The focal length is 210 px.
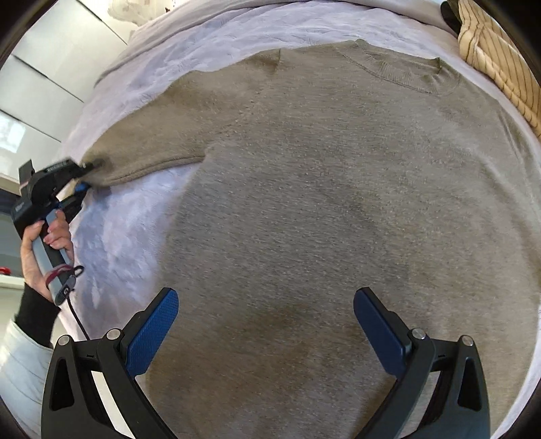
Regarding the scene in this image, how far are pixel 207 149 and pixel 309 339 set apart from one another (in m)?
0.194

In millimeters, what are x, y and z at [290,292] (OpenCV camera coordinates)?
(18, 46, 144)

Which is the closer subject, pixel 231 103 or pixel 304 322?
pixel 304 322

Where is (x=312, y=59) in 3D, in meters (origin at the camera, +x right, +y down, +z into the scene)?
(0.058, -0.206, 0.189)

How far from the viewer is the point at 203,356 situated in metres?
0.150

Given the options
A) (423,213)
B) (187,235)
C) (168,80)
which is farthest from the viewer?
(168,80)

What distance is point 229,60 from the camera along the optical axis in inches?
9.31

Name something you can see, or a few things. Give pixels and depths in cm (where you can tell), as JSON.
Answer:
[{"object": "cream striped blanket", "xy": [500, 64]}, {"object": "taupe knit sweater", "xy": [321, 203], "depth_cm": 15.4}, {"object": "pale lilac bed cover", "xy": [128, 236], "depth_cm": 21.4}]

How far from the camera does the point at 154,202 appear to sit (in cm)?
21.0

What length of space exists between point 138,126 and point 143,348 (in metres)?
0.288

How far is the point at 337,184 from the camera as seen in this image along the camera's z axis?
0.154 metres

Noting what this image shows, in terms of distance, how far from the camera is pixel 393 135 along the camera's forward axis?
14.5 cm

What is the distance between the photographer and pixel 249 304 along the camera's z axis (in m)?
0.151

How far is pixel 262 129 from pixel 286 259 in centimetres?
12.3

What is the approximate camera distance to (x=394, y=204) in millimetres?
136

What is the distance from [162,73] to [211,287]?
0.400 m

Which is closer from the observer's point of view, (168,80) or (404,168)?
(404,168)

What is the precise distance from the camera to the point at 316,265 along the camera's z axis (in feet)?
0.473
